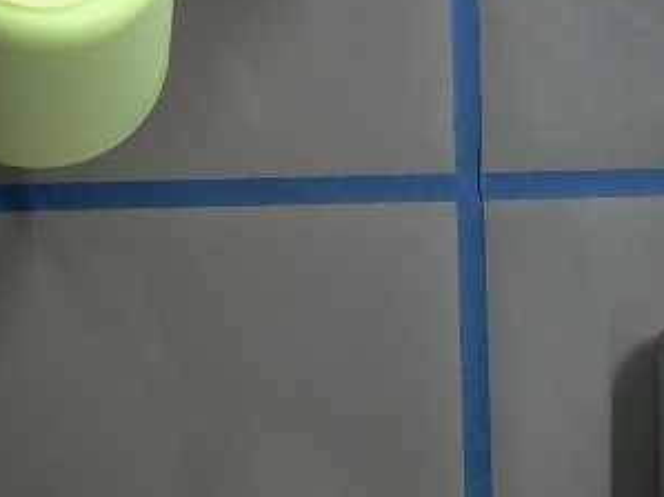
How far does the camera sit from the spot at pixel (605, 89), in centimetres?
37.2 cm, roughly.
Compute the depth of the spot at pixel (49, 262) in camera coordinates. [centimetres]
36.0 cm from the camera.
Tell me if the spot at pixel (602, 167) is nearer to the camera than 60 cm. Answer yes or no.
Yes
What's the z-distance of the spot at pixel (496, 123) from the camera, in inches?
The camera is 14.5 in from the spot at pixel (496, 123).
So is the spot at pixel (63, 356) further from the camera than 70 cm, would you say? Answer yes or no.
No
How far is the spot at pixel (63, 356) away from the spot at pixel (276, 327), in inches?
Roughly 2.9 in.
